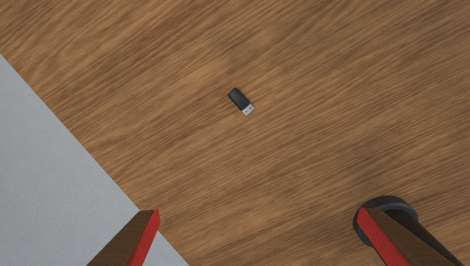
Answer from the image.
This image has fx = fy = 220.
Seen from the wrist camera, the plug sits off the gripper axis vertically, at 0.9 cm up.
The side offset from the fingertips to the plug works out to 0.3 cm left.
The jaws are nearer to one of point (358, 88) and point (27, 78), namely point (358, 88).
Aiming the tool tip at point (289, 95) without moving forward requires 5.9 cm right and 1.3 cm up.
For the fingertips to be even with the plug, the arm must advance 19.3 cm.
